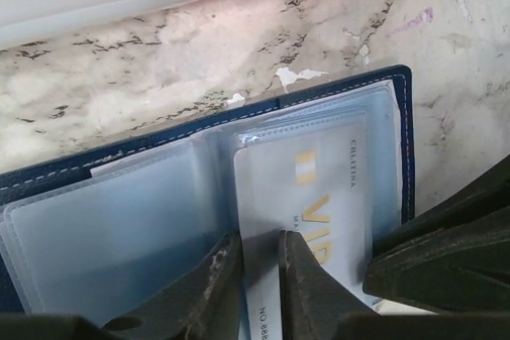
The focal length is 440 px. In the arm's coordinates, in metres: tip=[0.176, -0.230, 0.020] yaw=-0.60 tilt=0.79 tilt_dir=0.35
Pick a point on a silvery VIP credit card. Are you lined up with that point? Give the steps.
Silvery VIP credit card: at (303, 186)
Going straight down, the gripper lands at: (262, 239)
Error right in the image ~ 0.016 m
Error up in the image ~ 0.017 m
Image right, in the arm's axes = (cos(yaw), sin(yaw)) = (cos(-0.60), sin(-0.60)) = (0.825, -0.565)
Image up, in the arm's axes = (-sin(yaw), cos(yaw)) = (0.565, 0.825)
Move = error right * image right + error up * image up = 0.016 * (0.825, -0.565) + 0.017 * (0.565, 0.825) = (0.023, 0.005) m
Goal = tip + move = (0.176, -0.230) + (0.023, 0.005) = (0.199, -0.225) m
Distance to move = sqrt(0.023**2 + 0.005**2) = 0.024 m
Lined up (within 0.02 m)? 0.024 >= 0.02, so no
